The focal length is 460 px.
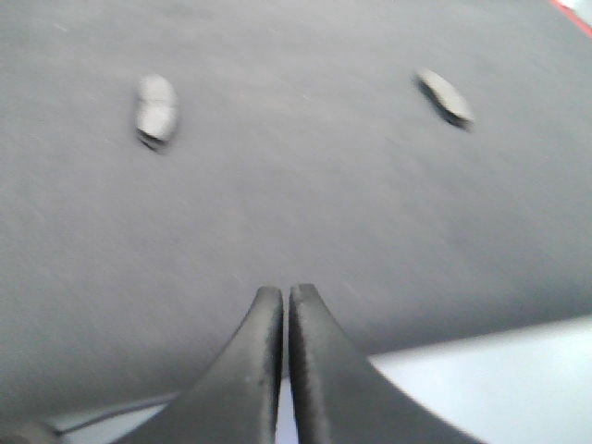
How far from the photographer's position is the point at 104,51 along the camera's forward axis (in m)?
0.56

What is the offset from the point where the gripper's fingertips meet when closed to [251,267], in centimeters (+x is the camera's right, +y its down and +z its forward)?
(-2.9, 2.7, 27.5)

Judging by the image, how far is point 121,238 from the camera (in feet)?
1.29

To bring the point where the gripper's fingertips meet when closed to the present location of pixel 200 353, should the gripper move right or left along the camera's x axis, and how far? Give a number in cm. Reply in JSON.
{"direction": "left", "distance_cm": 6.3}

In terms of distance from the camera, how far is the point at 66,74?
1.703ft

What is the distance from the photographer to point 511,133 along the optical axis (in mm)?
592

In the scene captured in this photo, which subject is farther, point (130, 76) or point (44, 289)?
point (130, 76)

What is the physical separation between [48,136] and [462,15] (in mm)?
697

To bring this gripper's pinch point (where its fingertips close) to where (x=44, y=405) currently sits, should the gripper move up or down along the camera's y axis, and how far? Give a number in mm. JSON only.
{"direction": "down", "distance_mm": 107}

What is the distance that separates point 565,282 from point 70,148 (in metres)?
0.51

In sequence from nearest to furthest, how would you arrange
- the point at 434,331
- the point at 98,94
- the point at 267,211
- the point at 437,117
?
the point at 434,331
the point at 267,211
the point at 98,94
the point at 437,117

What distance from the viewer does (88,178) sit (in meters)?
0.43

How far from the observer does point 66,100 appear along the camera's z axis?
1.612 ft

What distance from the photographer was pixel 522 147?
1.889ft

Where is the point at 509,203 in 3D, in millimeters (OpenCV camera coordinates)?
(247, 3, 505)

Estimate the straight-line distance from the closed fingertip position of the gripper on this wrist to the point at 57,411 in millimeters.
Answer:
265

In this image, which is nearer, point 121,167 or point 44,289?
point 44,289

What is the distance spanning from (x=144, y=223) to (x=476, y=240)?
1.064 ft

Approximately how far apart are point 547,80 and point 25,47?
28.47 inches

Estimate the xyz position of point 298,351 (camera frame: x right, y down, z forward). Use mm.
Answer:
(3, 30, 93)

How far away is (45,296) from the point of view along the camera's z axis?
1.145ft

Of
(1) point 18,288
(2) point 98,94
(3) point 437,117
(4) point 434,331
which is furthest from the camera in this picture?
(3) point 437,117

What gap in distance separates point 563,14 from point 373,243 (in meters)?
0.76

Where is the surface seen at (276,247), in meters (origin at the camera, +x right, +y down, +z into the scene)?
(-0.008, 0.042, 0.414)

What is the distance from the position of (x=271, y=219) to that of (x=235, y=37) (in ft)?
1.05

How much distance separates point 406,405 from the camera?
0.07 metres

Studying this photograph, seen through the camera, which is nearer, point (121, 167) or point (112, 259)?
point (112, 259)
